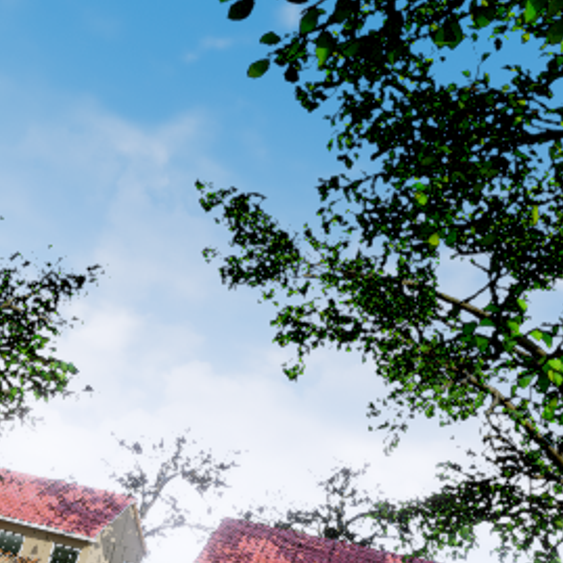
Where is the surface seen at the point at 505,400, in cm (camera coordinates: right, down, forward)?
(862, 472, 2888)

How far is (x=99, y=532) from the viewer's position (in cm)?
4117

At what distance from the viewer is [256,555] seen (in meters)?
40.7

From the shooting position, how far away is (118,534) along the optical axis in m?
44.9

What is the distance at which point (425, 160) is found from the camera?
5.27 meters

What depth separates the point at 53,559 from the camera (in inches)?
1599

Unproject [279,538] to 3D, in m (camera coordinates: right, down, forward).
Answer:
(-0.60, 16.09, 43.08)

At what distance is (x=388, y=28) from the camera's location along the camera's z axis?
2.76m

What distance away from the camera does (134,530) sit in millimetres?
47850

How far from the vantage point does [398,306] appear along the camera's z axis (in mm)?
27259

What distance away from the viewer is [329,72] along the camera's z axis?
8757mm
